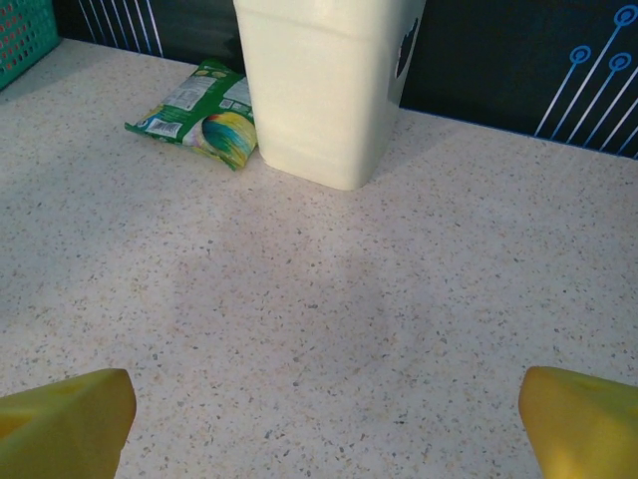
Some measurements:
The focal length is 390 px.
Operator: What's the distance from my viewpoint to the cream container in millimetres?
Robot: 298 millimetres
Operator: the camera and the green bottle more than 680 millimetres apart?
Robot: no green bottle visible
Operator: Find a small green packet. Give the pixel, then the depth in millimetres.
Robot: 199,114, 406 millimetres
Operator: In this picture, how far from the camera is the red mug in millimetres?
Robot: not found
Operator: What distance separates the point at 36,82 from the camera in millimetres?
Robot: 474 millimetres
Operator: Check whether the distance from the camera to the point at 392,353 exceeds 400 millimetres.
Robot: no
